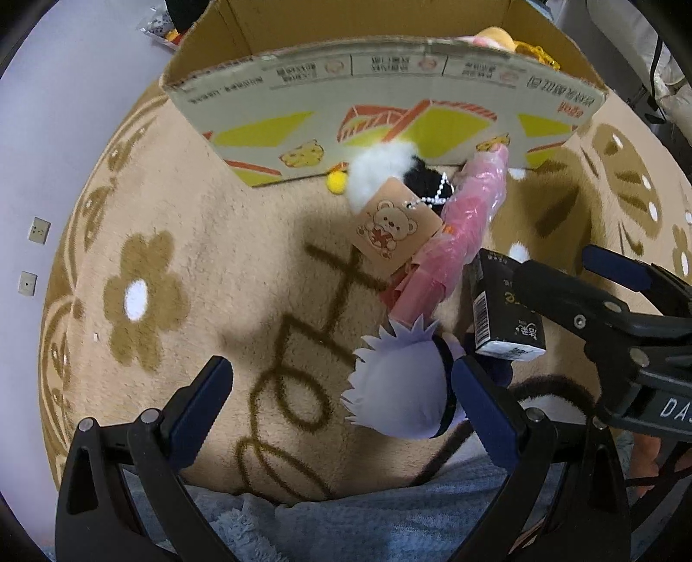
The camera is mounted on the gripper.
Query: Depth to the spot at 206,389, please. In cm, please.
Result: Roughly 8.2 centimeters from the viewpoint.
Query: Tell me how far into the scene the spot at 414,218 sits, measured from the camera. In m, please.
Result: Around 0.142 meters.
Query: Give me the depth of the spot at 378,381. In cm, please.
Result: 12.7 centimeters or so.
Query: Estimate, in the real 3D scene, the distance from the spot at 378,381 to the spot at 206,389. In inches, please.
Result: 3.2 inches
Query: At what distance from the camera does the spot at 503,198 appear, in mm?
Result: Roughly 130 millimeters.
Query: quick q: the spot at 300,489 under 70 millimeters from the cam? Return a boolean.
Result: False
